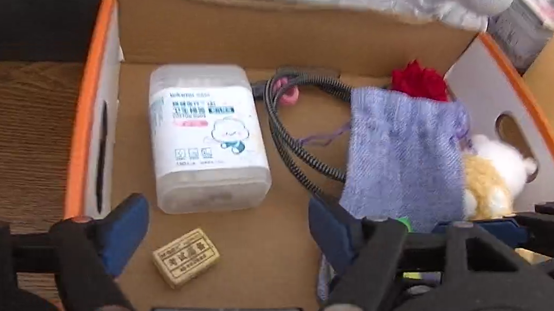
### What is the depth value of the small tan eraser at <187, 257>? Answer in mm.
201 mm

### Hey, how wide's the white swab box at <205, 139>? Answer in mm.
63 mm

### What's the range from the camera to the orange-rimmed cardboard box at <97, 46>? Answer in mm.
210 mm

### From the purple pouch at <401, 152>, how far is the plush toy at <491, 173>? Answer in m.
0.065 m

